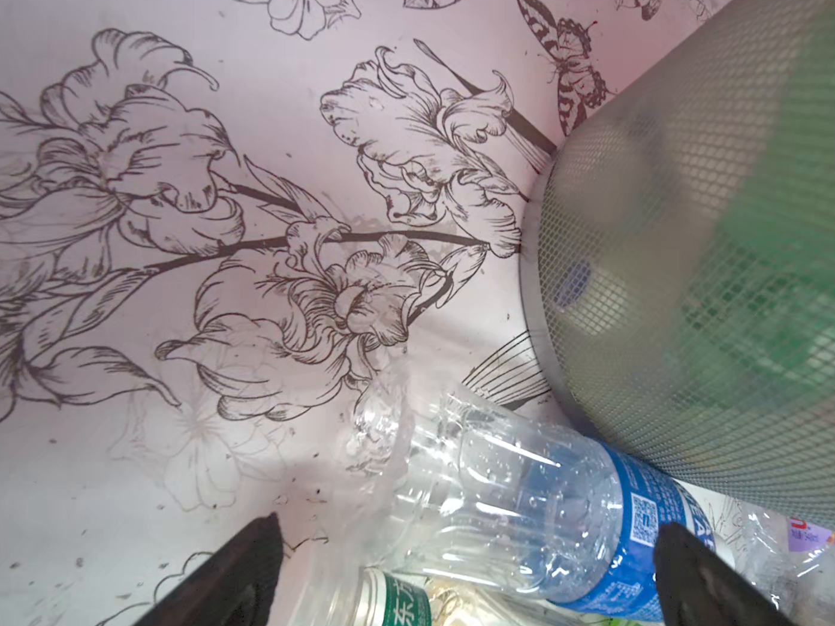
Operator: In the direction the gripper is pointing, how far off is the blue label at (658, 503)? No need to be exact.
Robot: About 0.05 m
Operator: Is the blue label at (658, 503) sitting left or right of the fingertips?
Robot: Right
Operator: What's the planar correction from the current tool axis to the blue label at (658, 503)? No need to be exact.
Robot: Right by 0.08 m; down by 0.05 m
